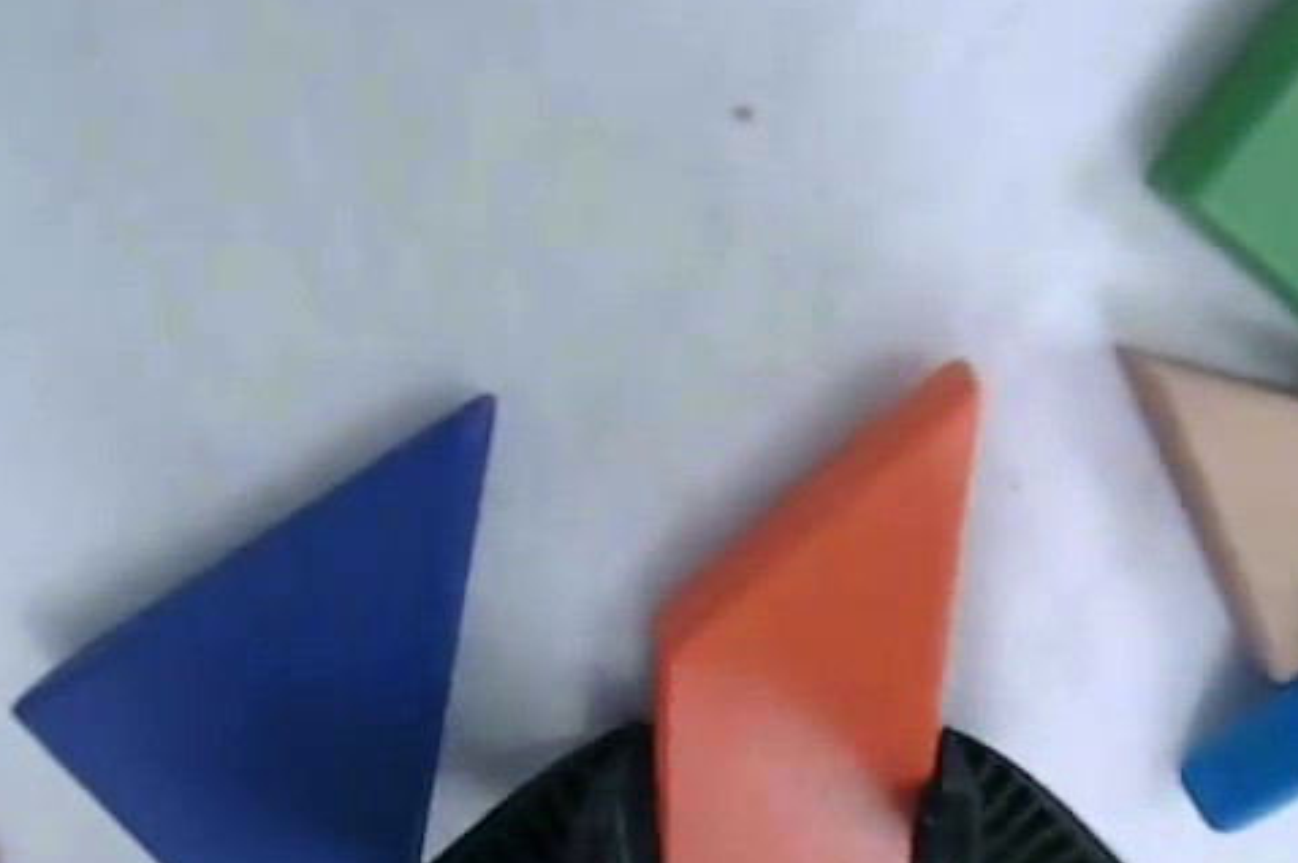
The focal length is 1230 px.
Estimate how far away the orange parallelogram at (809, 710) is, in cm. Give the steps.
Physical size: about 3.0 cm
Edge pixels: (652, 690), (937, 727)
Apparent size = sqrt((937 - 652)^2 + (727 - 690)^2) = 287 px
Distance = focal length * physical size / apparent size = 1230 * 3.0 / 287 = 12.9 cm
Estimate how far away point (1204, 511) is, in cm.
12.3
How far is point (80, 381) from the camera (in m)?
0.11
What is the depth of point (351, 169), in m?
0.10
